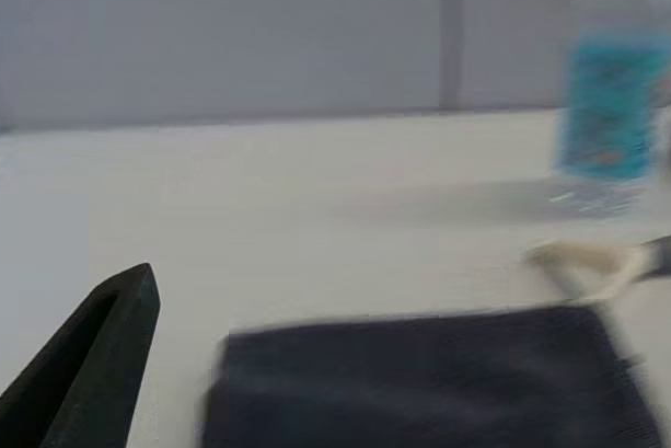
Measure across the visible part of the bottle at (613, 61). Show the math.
True size ≈ 5.6 cm
Edges: (571, 57), (668, 67)
Apparent size = √((668 − 571)² + (67 − 57)²) = 98 px
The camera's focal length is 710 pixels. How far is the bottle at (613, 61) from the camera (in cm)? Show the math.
Distance from the camera = focal length × true size / apparent size = 710 × 5.6 / 98 = 40.6 cm
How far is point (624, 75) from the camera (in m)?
0.405
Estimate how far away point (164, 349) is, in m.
0.353
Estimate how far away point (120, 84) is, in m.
0.601
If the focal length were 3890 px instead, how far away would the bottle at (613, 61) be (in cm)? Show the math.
Distance from the camera = focal length × true size / apparent size = 3890 × 5.6 / 98 = 222.3 cm
